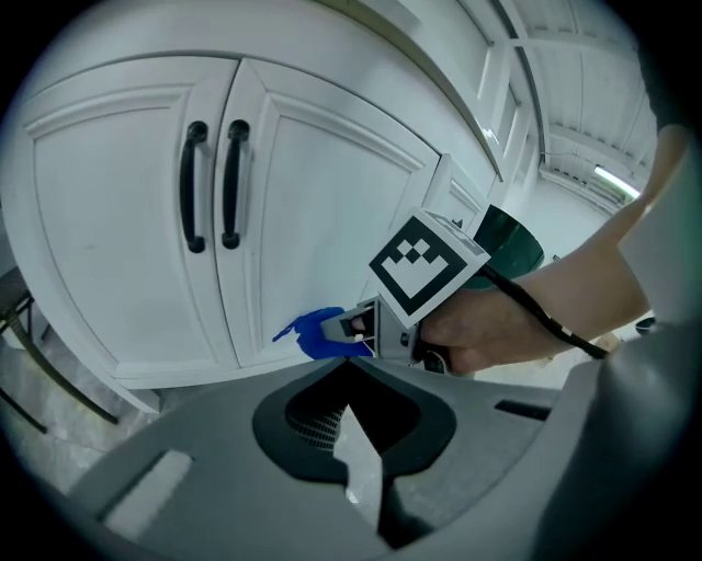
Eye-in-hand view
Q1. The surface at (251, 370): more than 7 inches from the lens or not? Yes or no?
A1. Yes

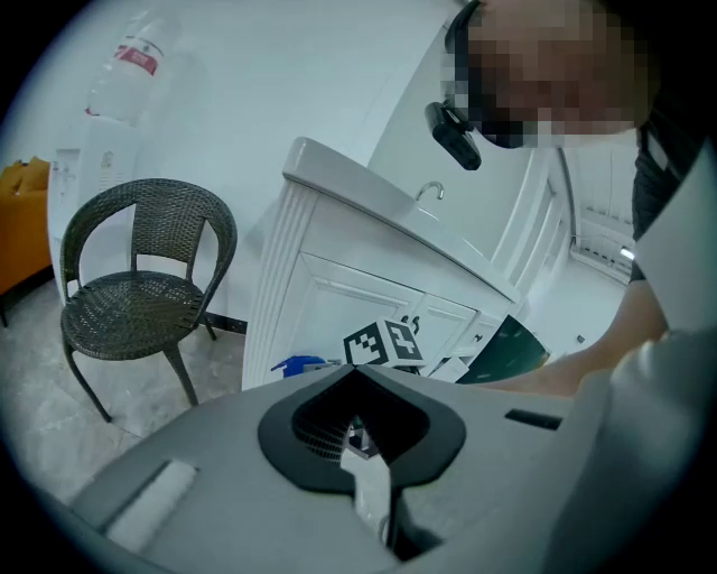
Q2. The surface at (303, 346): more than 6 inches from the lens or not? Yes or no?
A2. Yes

